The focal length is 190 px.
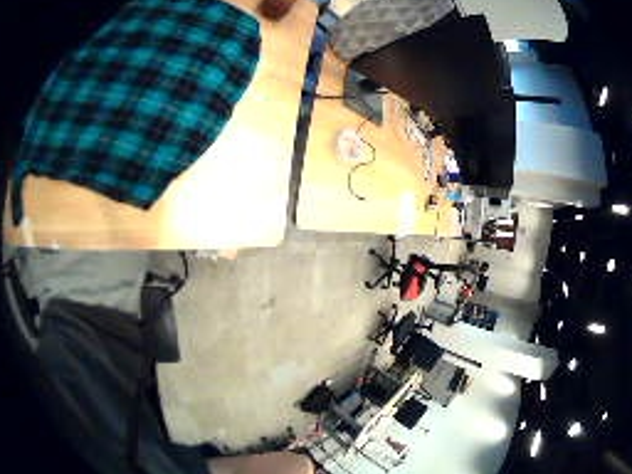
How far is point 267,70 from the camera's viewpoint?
34.8 cm

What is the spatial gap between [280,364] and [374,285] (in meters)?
1.23

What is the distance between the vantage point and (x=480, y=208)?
1.94 metres

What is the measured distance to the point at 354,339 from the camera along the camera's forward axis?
2.10 metres

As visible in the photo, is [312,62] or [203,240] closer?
[203,240]

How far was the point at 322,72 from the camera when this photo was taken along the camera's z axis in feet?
1.57

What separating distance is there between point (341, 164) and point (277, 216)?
0.998 ft

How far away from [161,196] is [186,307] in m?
1.05

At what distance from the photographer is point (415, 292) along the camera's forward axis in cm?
172.5

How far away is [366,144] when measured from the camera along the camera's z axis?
65.7 cm

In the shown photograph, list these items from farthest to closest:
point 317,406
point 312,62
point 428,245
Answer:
point 428,245, point 317,406, point 312,62

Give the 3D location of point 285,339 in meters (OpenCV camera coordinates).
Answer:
(-0.263, 0.871, 1.495)

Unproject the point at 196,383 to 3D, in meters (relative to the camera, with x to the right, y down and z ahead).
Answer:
(-0.911, 1.120, 1.065)

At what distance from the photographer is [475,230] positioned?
201.6 cm

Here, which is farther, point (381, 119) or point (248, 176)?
point (381, 119)

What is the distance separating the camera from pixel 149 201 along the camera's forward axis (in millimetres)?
266

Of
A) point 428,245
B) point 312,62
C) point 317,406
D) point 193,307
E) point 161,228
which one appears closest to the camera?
point 161,228

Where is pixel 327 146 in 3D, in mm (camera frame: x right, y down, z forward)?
(34, -277, 551)

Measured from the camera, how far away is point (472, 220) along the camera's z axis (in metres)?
2.04

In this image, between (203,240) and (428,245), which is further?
(428,245)

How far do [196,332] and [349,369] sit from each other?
1996 mm

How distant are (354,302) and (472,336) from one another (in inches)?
123.53

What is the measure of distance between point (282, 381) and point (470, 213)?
2946mm
